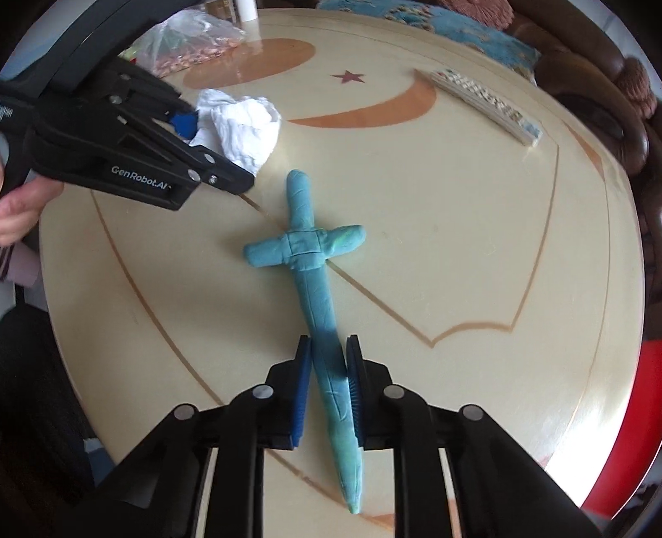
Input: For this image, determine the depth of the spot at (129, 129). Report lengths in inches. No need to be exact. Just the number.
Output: 3
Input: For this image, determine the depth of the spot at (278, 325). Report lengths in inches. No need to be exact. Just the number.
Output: 5
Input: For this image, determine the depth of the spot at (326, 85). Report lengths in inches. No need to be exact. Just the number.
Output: 9
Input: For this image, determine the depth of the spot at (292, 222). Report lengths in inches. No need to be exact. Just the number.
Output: 6
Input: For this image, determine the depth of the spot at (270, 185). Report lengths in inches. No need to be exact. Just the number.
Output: 7
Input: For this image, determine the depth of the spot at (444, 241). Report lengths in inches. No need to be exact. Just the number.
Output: 6
